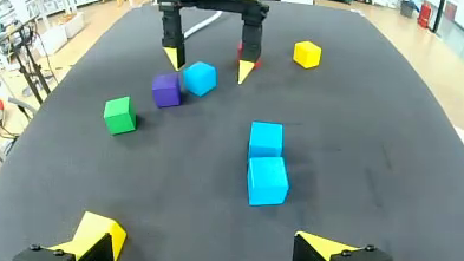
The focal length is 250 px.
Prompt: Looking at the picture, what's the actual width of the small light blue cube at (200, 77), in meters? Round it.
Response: Looks like 0.05 m.

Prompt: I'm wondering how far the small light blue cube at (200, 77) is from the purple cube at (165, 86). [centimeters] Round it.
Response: It comes to 4 cm.

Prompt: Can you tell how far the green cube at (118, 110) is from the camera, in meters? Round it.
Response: Maybe 0.27 m.

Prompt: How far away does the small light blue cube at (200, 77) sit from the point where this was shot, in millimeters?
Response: 299 mm from the camera.

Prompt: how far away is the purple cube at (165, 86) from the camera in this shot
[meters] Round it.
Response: It's about 0.29 m away.

